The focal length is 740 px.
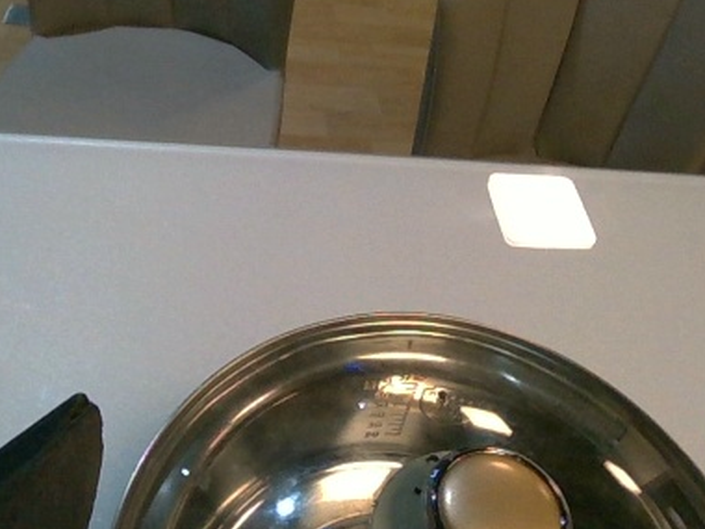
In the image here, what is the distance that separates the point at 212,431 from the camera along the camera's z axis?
297mm

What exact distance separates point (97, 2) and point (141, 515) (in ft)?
4.116

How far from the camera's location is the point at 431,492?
22.4cm

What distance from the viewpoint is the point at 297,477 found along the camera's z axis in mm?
328

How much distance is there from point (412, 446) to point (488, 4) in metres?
0.795

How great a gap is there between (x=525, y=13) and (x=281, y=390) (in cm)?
87.9

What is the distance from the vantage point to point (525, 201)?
2.192 ft

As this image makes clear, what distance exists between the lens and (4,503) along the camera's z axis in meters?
0.076

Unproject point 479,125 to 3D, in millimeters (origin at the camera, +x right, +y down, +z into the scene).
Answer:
(191, -209, 1120)

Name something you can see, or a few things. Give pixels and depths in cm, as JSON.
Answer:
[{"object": "knob", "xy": [496, 515], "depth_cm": 21.8}]

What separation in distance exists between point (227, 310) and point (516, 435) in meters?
0.250

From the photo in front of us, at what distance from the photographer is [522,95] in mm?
1137

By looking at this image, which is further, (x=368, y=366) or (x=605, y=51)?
(x=605, y=51)

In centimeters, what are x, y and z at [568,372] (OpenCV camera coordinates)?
(10.1, 5.0, 34.6)

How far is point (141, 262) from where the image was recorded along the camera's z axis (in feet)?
1.803

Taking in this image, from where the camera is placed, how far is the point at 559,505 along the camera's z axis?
0.225 metres

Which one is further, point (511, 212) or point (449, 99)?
point (449, 99)

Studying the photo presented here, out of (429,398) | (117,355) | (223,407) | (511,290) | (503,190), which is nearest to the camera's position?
(223,407)
